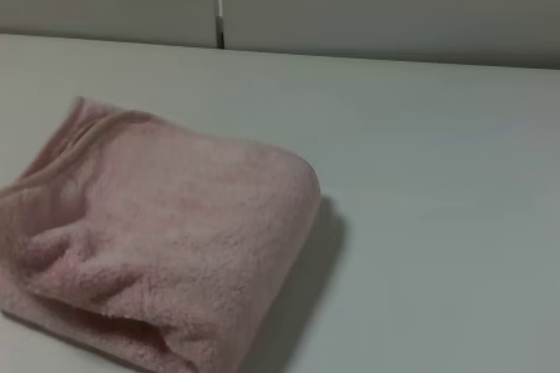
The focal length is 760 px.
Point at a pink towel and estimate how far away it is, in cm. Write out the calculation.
Location: (150, 256)
Endpoints: (15, 180), (281, 287)
Size in the image = √((281 - 15)² + (287 - 180)²) = 287 px
True size ≈ 16.0 cm
Distance from the camera = focal length × true size / size in the image = 760 × 16.0 / 287 = 42.4 cm
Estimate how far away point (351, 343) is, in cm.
45.1
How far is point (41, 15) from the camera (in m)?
0.658
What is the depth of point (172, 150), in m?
0.502
